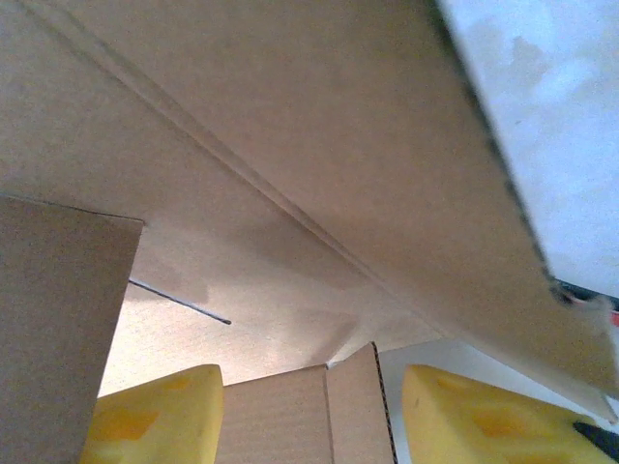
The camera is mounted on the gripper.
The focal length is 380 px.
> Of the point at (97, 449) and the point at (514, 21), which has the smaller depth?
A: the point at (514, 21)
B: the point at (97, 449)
B
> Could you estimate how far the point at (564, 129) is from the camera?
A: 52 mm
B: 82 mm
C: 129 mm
C
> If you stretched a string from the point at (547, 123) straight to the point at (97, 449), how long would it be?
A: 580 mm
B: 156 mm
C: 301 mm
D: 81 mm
B
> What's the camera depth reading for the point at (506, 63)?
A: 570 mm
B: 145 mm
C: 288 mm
B
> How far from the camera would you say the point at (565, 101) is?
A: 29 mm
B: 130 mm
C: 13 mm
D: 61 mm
B
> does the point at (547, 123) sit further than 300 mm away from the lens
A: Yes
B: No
B
